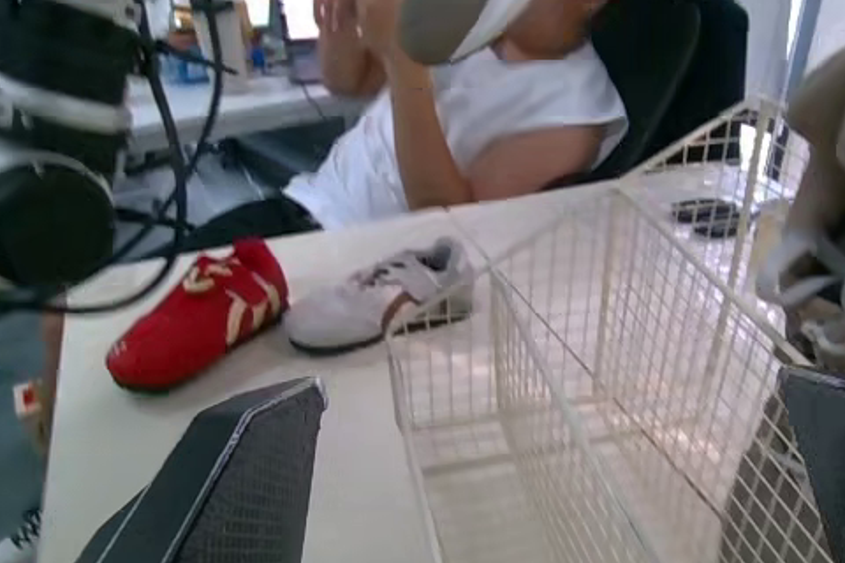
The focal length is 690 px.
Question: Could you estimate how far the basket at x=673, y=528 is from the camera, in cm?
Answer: 41.2 centimetres.

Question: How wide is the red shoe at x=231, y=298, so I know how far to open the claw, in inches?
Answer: 2.6 inches.

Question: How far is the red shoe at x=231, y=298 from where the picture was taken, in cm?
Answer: 54.4 centimetres.

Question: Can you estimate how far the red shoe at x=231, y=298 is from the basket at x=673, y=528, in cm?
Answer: 37.9 centimetres.

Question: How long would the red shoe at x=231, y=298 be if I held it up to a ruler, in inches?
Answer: 6.1 inches.

